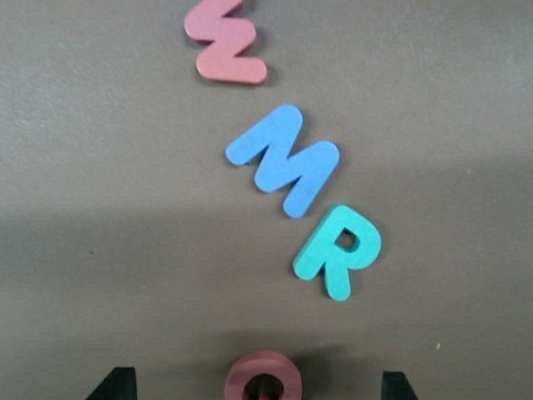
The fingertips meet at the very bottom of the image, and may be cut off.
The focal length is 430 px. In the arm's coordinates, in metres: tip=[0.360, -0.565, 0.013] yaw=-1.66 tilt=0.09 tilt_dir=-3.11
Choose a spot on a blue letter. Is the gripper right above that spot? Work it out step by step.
Blue letter: at (306, 170)
Where the gripper would land: (261, 374)
Offset right in the picture ≈ 0.019 m
Offset up in the picture ≈ 0.084 m
Picture right, in the arm's axes = (cos(yaw), sin(yaw)) = (cos(-1.66), sin(-1.66)) = (-0.089, -0.996)
Picture up, in the arm's axes = (-sin(yaw), cos(yaw)) = (0.996, -0.089)
Move = offset right × picture right + offset up × picture up = 0.019 × (-0.089, -0.996) + 0.084 × (0.996, -0.089) = (0.082, -0.026) m
Goal = tip + move = (0.360, -0.565) + (0.082, -0.026) = (0.442, -0.591) m
Length of the move = √(0.082² + (-0.026)²) = 0.086 m
Lined up (within 0.02 m)? 0.086 ≥ 0.02, so no
